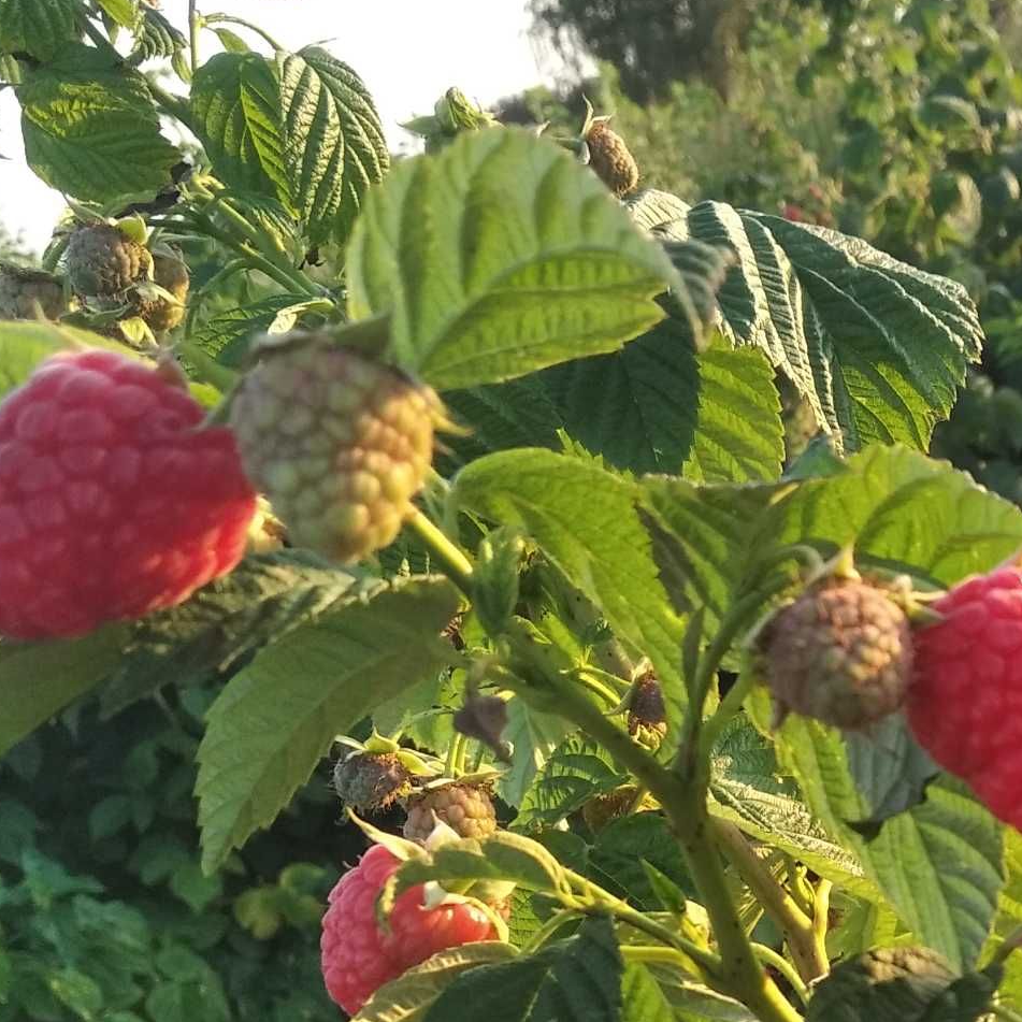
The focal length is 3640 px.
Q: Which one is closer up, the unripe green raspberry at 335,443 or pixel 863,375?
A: Closer: the unripe green raspberry at 335,443
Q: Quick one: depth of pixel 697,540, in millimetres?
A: Roughly 295 millimetres.
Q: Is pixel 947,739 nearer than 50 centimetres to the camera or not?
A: yep
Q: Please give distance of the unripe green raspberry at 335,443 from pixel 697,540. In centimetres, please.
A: Looks like 3.9 centimetres.
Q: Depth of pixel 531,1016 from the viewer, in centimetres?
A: Looks like 31.0 centimetres.
